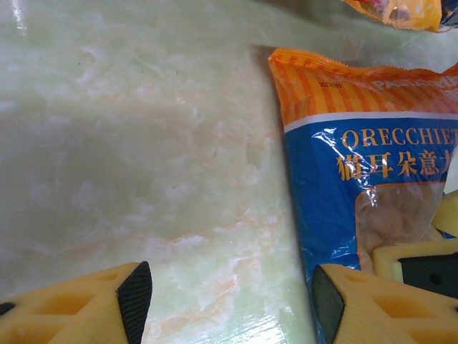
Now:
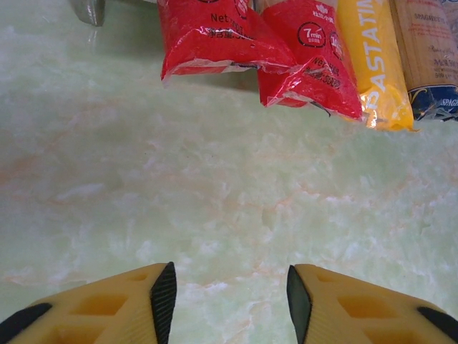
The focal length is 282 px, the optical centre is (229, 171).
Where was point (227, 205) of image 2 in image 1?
[200, 137]
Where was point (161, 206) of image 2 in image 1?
[106, 136]
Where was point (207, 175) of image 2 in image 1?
[170, 97]
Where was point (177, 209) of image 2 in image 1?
[129, 141]
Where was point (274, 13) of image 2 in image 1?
out of view
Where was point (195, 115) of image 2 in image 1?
[151, 18]
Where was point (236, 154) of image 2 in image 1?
[210, 72]
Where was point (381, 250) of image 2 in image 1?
hidden
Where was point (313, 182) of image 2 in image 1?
hidden
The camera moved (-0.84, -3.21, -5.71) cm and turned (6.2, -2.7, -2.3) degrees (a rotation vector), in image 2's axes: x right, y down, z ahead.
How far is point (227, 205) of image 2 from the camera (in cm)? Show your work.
Same point in image 1: (200, 137)
Lens distortion: small
Without the rotation = (200, 137) rotated by (-6.2, 2.7, 2.3) degrees = (214, 167)
Parallax in y = 167 - 205 = -38 px
Pixels from centre = 167 - 171 = -4 px
Depth = (focal length * move down - pixels from centre * move ahead) / parallax = (282 * (-3.21) - (-4) * (-5.71)) / (-38) = (-905.22 - 22.84) / (-38) = -928.06 / (-38) = 24.4 cm
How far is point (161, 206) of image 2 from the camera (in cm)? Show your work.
Same point in image 1: (106, 136)
Lens distortion: small
Without the rotation = (106, 136) rotated by (-6.2, 2.7, 2.3) degrees = (123, 163)
Parallax in y = 163 - 206 = -43 px
Pixels from centre = 163 - 171 = -8 px
Depth = (focal length * move down - pixels from centre * move ahead) / parallax = (282 * (-3.21) - (-8) * (-5.71)) / (-43) = (-905.22 - 45.68) / (-43) = -950.9 / (-43) = 22.1 cm
